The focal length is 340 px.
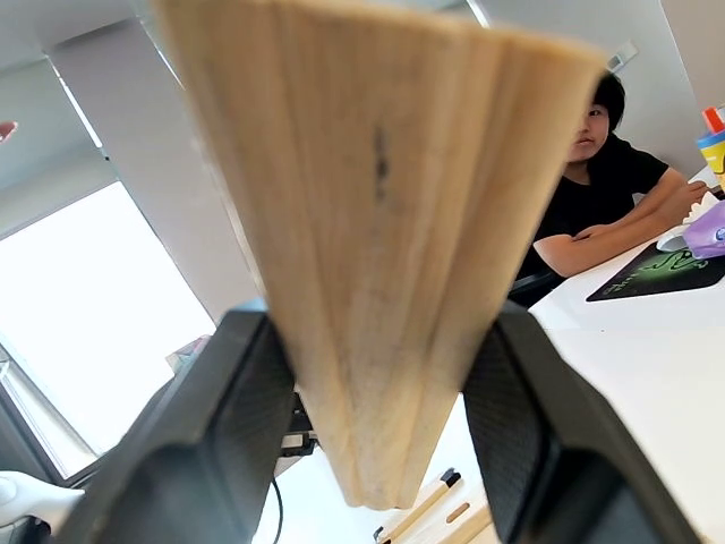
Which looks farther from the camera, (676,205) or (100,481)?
(676,205)

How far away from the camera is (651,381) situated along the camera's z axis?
416mm

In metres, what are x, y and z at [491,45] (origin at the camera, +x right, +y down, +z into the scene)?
(0.015, -0.030, 0.042)

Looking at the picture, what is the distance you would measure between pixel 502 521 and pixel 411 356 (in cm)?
3.8

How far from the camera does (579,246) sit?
93.2 cm

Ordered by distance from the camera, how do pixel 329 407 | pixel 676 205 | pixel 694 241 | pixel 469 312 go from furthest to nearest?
pixel 676 205, pixel 694 241, pixel 329 407, pixel 469 312

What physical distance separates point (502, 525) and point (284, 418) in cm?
5.2

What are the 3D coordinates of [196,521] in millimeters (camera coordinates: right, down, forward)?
(-30, 40, 60)

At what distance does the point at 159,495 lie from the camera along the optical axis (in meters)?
0.053

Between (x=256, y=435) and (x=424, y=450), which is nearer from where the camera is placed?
(x=256, y=435)

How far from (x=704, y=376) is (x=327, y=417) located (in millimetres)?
473

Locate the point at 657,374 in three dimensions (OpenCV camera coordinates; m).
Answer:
(0.354, 0.105, 0.420)

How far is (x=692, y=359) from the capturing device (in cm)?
40.7

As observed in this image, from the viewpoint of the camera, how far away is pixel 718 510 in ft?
0.813

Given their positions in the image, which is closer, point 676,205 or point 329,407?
point 329,407

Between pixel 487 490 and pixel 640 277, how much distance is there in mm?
828

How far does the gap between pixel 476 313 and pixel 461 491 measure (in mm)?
453

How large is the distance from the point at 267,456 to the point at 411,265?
0.170ft

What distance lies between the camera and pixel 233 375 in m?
0.062

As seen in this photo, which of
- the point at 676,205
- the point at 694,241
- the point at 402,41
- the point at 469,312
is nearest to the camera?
the point at 402,41

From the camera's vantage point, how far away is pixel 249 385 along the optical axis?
6.5 centimetres

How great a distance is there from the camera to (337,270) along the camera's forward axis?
0.205 feet

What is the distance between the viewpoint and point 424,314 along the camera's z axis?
6.7 cm
